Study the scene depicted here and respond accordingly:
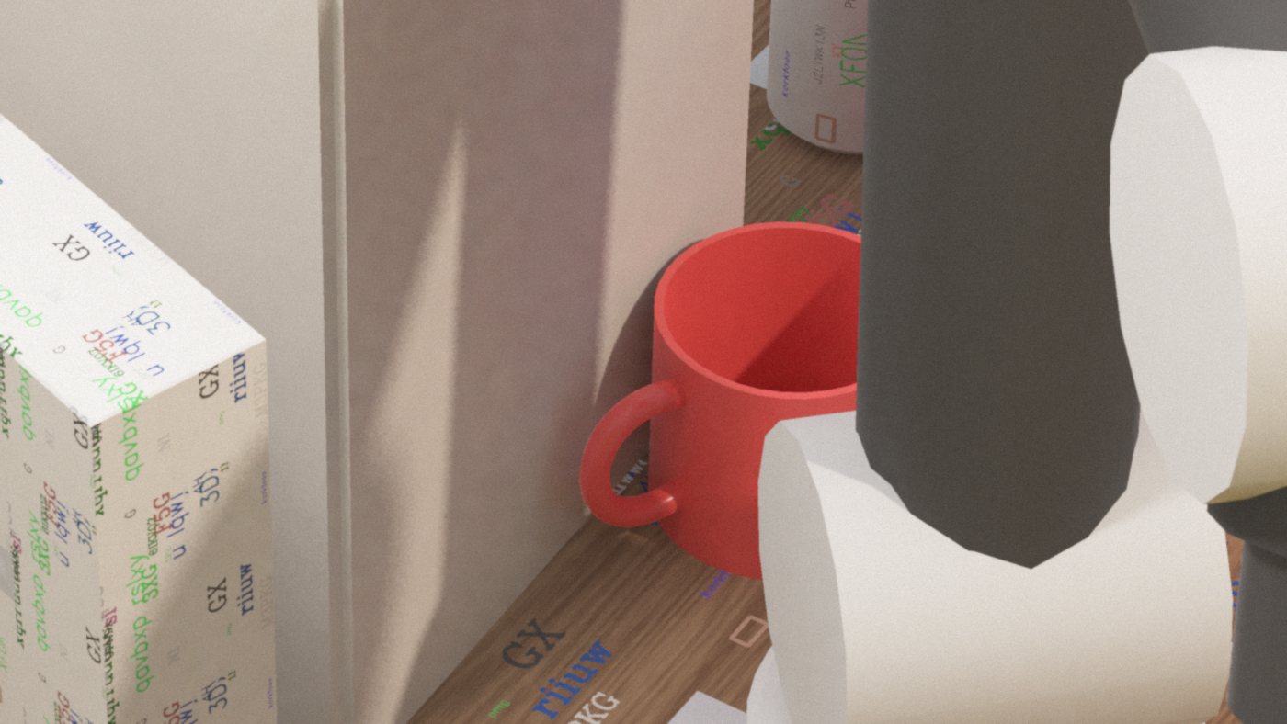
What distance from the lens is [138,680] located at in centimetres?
142.9

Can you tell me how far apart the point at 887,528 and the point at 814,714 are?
0.251 ft

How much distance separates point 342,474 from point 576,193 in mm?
133

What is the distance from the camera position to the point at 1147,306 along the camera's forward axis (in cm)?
130.2

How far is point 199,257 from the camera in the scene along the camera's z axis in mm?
1544

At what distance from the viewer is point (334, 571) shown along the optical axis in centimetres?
160.0

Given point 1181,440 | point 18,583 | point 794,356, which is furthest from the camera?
point 794,356

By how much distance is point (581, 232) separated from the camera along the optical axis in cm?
166.8

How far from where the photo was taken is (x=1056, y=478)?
5.032ft

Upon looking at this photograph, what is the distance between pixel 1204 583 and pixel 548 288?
0.24m

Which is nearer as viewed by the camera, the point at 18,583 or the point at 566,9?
the point at 18,583

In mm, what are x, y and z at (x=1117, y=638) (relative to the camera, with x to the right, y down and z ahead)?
(139, 81, 1558)

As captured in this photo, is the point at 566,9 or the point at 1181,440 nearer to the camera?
the point at 1181,440

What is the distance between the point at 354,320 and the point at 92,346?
0.557 ft

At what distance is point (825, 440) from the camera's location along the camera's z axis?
5.138ft

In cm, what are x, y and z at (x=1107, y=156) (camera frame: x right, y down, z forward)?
(12.9, -5.7, 147.6)

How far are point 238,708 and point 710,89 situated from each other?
13.46 inches

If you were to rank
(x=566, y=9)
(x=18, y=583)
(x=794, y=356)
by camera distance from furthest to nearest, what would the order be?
1. (x=794, y=356)
2. (x=566, y=9)
3. (x=18, y=583)

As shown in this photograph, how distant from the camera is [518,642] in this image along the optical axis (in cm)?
171.1

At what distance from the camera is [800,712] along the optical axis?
1.61 m

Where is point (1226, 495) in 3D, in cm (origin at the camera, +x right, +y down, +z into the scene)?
(14.0, 3.2, 126.8)

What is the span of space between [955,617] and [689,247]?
9.76 inches

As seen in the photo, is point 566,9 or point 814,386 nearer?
point 566,9
